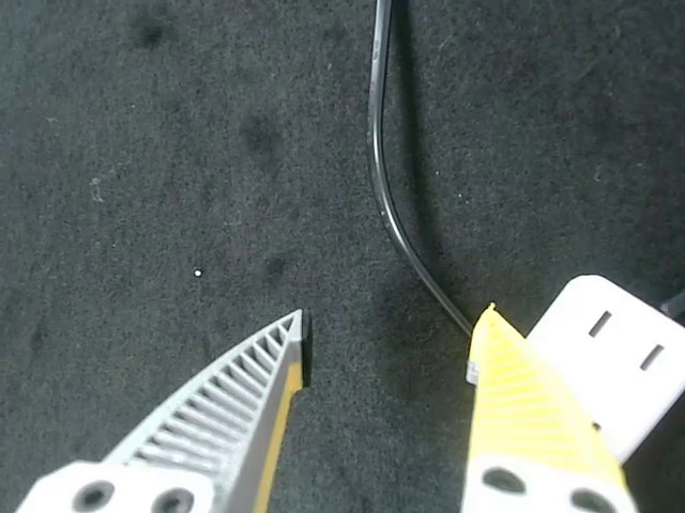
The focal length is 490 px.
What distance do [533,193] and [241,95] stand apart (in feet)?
0.33

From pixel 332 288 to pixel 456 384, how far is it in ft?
0.15

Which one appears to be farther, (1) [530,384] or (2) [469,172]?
(2) [469,172]

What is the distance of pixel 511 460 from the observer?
0.08 metres

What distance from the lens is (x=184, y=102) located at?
0.579 feet

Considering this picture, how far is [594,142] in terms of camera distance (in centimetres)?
13.3

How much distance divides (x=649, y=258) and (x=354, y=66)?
0.10 metres

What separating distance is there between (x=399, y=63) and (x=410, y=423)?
10.9cm

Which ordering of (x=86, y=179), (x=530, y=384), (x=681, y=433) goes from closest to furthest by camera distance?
(x=530, y=384)
(x=681, y=433)
(x=86, y=179)

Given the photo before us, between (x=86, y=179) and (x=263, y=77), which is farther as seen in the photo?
(x=86, y=179)

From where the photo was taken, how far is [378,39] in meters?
0.15

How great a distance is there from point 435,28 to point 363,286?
82mm

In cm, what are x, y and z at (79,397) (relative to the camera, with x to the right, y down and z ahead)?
(-9.1, 5.4, 17.8)

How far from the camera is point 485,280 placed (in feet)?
0.45

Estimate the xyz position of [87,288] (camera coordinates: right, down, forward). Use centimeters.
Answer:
(-9.0, 1.4, 18.2)

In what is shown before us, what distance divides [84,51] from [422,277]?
0.16 meters

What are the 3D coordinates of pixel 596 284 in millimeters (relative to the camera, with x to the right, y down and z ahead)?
(62, 8, 114)

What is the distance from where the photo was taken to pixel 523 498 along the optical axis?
0.07 m

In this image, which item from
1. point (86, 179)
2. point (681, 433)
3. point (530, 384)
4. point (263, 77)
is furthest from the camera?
point (86, 179)

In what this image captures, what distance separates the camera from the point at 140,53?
18.5 centimetres

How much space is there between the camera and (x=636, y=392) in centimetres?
10.8

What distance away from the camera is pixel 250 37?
0.559 feet
